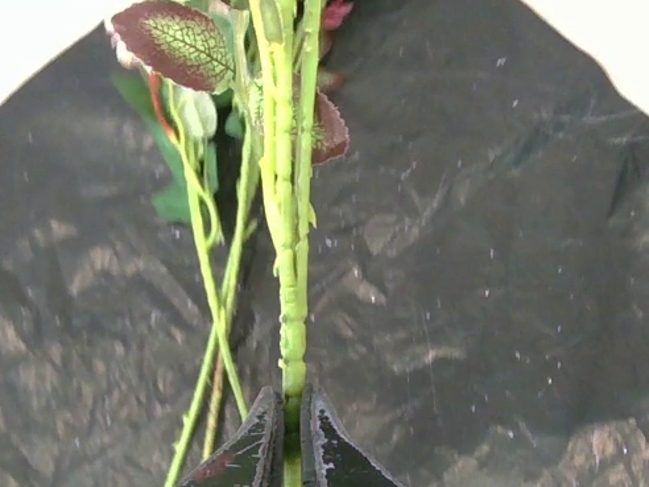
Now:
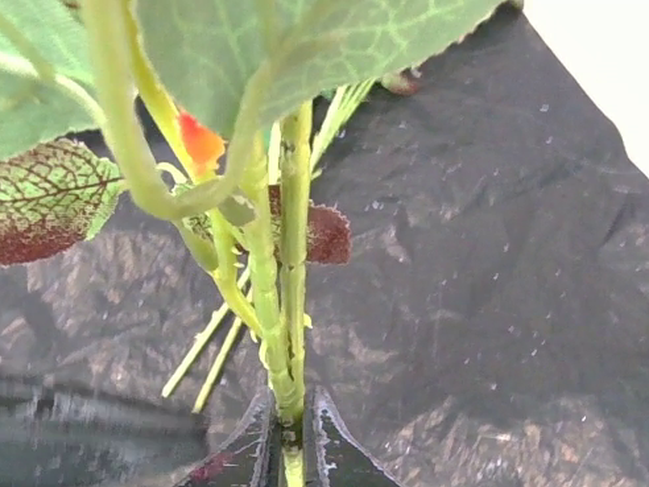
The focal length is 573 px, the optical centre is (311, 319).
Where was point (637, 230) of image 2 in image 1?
[648, 191]
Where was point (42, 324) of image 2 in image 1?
[18, 467]
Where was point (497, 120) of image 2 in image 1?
[447, 93]
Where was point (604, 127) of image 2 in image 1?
[580, 64]
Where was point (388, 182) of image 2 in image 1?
[337, 209]
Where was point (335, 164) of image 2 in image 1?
hidden
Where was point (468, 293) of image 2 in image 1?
[459, 322]
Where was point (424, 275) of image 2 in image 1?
[403, 312]
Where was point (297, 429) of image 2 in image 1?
on the gripper
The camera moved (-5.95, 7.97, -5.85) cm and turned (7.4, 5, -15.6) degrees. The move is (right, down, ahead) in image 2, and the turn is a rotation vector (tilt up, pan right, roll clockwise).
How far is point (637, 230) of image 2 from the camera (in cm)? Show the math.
Match in image 1: (648, 191)
Lens distortion: small
With the camera's turn undone = (648, 191) rotated by (-7.4, -5, 15.6) degrees = (592, 353)
Parallax in y = 353 - 230 = 123 px
Pixels from centre = 353 - 319 = 34 px
Depth = (focal length · move down - pixels from centre · move ahead) / parallax = (573 · 7.97 - 34 · (-5.85)) / 123 = (4566.81 - (-198.9)) / 123 = 4765.71 / 123 = 38.7 cm
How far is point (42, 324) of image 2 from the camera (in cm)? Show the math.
Match in image 1: (18, 467)
Lens distortion: small
With the camera's turn undone = (18, 467) rotated by (-7.4, -5, 15.6) degrees = (-102, 458)
Parallax in x = -102 - 42 = -144 px
Pixels from centre = -102 - 311 = -413 px
Depth = (focal length · move right - pixels from centre · move ahead) / parallax = (573 · (-5.95) - (-413) · (-5.85)) / (-144) = (-3409.35 - 2416.05) / (-144) = -5825.4 / (-144) = 40.5 cm
